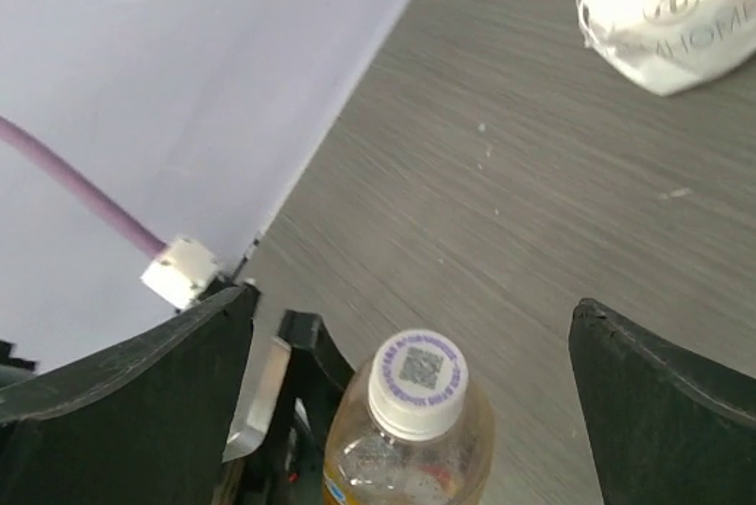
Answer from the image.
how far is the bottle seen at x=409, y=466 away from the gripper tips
2.6 in
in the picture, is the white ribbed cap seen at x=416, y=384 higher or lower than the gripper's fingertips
lower
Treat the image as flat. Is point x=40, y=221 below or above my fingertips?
above
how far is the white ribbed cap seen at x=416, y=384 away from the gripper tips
1.3 in
